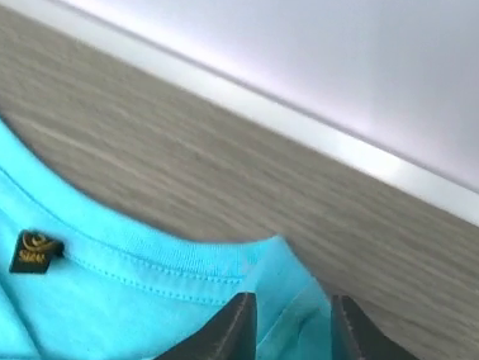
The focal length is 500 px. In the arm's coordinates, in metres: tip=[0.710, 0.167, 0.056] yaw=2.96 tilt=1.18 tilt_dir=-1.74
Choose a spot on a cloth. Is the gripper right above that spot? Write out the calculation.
Cloth: at (84, 289)
Going straight down, the gripper lands at: (292, 319)
Offset right in the picture ~ -0.075 m
Offset up in the picture ~ 0.011 m
Picture right, in the arm's axes = (cos(yaw), sin(yaw)) = (cos(2.96), sin(2.96)) = (-0.984, 0.181)
Picture up, in the arm's axes = (-sin(yaw), cos(yaw)) = (-0.181, -0.984)
Move = offset right * picture right + offset up * picture up = -0.075 * (-0.984, 0.181) + 0.011 * (-0.181, -0.984) = (0.072, -0.024) m
New position = tip + move = (0.710, 0.167) + (0.072, -0.024) = (0.782, 0.143) m
Distance to move = sqrt(0.072**2 + (-0.024)**2) = 0.076 m
Lined up (within 0.02 m)? 0.076 >= 0.02, so no
